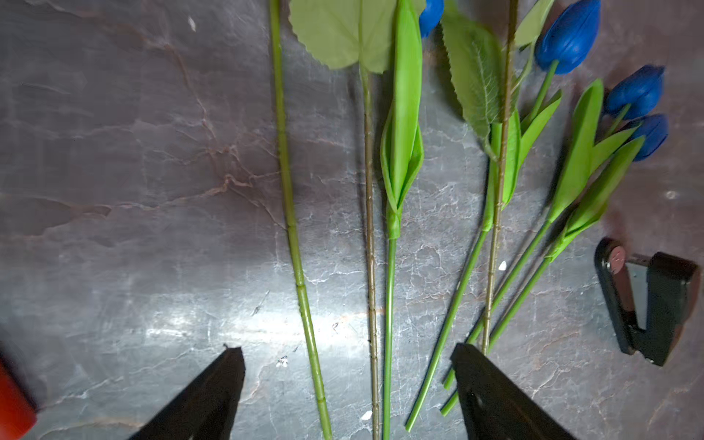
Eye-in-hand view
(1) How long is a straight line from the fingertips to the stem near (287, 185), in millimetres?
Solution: 91
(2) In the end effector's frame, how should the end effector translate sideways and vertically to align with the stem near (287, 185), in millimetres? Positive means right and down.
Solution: (-36, -39)
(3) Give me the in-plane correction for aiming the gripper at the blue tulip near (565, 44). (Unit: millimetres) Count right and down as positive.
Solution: (157, -112)
